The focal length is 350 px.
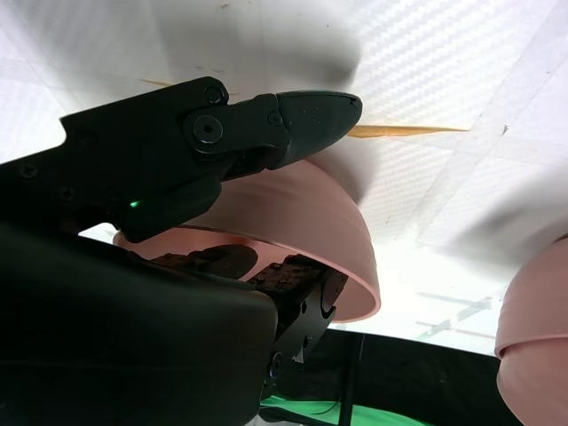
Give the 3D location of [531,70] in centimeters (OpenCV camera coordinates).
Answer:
(7.9, -4.7, 11.1)

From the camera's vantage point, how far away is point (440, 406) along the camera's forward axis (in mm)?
765

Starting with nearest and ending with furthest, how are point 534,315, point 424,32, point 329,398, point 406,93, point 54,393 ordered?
point 54,393
point 424,32
point 406,93
point 534,315
point 329,398

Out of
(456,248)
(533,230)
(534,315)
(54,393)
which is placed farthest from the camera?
(456,248)

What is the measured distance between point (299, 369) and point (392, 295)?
54.6 centimetres

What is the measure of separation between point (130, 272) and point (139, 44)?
0.333 feet

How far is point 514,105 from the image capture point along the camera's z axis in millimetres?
124

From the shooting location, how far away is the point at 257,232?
123 mm

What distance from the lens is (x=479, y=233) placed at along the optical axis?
0.670 ft

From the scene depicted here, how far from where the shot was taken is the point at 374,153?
161mm

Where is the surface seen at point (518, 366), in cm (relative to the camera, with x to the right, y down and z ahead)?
(11.1, 7.2, 16.5)

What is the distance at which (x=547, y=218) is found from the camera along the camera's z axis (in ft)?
0.59

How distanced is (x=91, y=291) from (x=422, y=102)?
123 millimetres

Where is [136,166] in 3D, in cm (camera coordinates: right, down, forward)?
(-3.4, -1.1, 7.9)

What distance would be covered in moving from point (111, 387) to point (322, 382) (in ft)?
2.64

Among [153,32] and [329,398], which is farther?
[329,398]

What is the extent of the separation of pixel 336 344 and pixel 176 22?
80.0 centimetres

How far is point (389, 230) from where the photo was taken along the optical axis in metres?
0.22

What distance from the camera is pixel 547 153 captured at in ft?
0.46

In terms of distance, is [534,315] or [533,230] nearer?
[534,315]

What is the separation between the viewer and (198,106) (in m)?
0.09

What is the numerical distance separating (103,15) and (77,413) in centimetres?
12.6

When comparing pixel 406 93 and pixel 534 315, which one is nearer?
pixel 406 93
